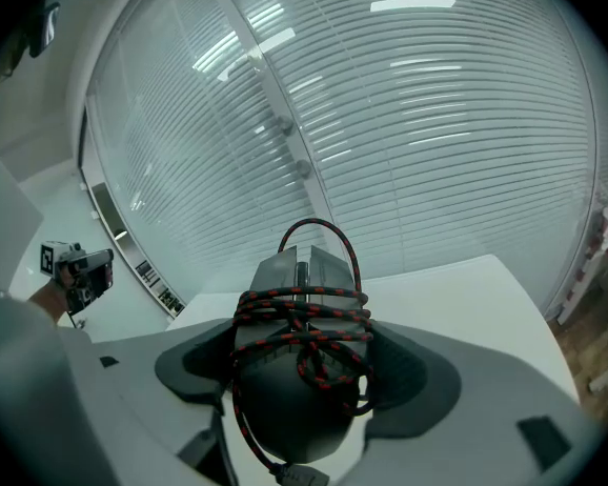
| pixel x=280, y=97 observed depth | 269 millimetres |
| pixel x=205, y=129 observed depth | 343 millimetres |
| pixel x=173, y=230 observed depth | 590 millimetres |
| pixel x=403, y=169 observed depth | 299 millimetres |
